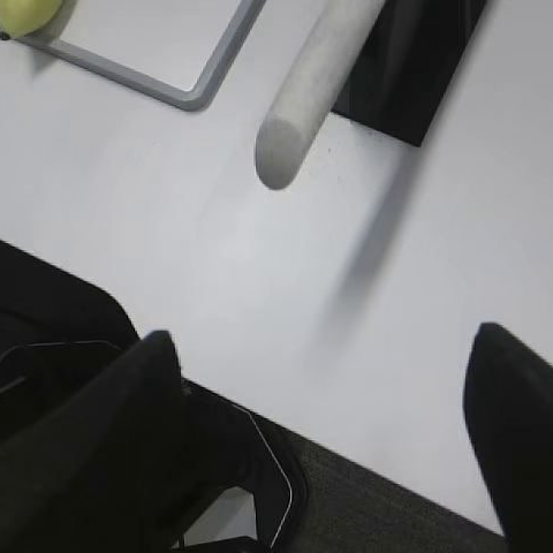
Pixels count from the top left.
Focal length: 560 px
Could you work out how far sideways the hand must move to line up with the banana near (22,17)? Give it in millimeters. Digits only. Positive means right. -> -177
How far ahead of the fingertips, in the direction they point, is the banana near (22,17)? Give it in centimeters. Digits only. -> 27.8
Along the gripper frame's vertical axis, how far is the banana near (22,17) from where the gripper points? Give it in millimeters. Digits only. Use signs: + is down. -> -62
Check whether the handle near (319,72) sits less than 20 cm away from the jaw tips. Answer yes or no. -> Yes
